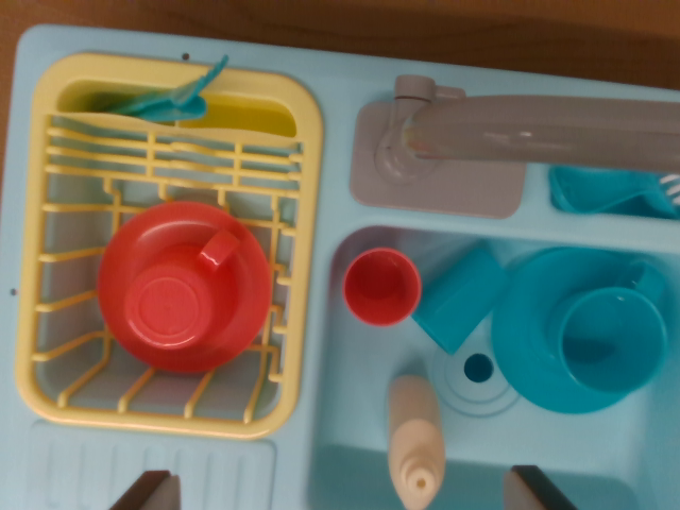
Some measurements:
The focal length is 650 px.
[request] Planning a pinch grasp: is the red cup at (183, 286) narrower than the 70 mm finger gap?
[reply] No.
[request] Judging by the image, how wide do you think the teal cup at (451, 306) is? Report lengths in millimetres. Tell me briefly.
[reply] I'd estimate 34 mm.
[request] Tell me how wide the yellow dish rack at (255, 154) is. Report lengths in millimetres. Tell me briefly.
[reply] I'd estimate 141 mm.
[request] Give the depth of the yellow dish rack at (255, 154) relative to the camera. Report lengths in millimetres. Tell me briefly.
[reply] Its depth is about 360 mm.
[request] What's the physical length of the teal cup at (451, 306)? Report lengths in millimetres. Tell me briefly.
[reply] I'd put the teal cup at (451, 306) at 58 mm.
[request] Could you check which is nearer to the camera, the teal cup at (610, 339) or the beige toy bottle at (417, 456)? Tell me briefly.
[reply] Should be the beige toy bottle.
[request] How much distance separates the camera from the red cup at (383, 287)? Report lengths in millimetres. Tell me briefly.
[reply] That's 393 mm.
